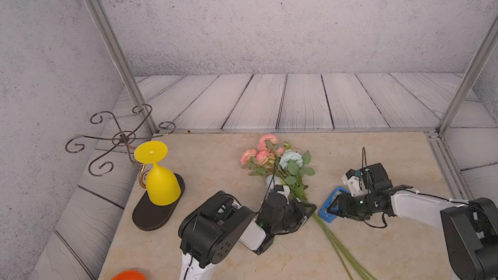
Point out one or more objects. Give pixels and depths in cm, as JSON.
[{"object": "curly metal wire stand", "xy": [126, 138], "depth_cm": 78.3}, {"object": "black oval tray", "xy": [140, 207], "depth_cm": 99.2}, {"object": "yellow plastic goblet", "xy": [163, 188], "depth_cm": 78.1}]
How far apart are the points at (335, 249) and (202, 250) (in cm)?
47.7
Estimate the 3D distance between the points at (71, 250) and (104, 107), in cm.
42.3
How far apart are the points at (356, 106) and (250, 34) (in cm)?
48.8
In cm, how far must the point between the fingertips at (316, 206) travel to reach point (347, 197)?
14.1
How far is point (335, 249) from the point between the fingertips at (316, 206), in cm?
14.7
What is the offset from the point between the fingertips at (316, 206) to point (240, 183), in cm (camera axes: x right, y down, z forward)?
-25.6, -6.5, 9.2
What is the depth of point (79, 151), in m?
0.736
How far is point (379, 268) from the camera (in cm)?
87.6
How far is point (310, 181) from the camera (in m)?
1.070
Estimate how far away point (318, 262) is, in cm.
89.1
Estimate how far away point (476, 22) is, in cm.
94.1
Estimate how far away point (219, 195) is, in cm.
63.2
